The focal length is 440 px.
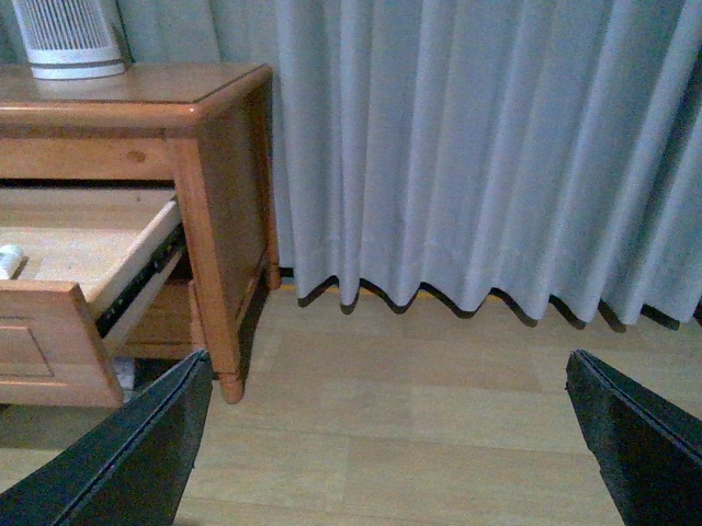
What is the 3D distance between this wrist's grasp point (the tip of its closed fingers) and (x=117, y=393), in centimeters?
37.0

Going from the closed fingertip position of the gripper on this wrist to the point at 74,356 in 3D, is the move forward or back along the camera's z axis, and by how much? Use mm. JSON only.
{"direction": "forward", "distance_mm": 253}

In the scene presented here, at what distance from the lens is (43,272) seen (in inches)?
18.49

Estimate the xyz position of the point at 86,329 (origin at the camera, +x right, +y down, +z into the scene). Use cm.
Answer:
(-20.8, 4.8, 34.0)

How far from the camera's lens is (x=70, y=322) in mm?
337

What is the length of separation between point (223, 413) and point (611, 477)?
2.448 ft

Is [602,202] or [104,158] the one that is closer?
[104,158]

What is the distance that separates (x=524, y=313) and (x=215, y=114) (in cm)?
79.2

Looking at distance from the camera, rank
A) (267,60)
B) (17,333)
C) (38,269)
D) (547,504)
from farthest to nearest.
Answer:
(267,60) → (547,504) → (38,269) → (17,333)

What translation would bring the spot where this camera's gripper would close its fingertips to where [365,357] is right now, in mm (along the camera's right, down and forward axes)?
(21, 158, 779)

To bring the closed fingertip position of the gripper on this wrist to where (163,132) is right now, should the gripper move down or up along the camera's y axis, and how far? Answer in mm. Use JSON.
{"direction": "up", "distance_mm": 177}

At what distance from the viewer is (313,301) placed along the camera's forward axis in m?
1.045

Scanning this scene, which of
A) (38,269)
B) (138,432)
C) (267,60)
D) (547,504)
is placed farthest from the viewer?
(267,60)

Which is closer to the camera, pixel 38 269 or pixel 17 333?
pixel 17 333

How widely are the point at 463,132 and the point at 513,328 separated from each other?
44.4cm

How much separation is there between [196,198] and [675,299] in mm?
962

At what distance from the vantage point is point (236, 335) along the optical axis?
2.256 ft

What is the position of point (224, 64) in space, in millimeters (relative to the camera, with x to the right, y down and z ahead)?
(-223, -359, 761)

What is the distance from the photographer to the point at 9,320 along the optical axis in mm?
339

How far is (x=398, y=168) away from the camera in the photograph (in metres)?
0.864

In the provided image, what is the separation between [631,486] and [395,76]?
791 mm

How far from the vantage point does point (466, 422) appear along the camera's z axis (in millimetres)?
745

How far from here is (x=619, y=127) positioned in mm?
737

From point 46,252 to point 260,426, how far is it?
416 millimetres

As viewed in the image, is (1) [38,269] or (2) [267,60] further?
(2) [267,60]

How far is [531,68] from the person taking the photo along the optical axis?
2.335 feet

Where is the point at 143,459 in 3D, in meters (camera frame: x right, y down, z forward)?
(-0.035, 0.032, 0.073)
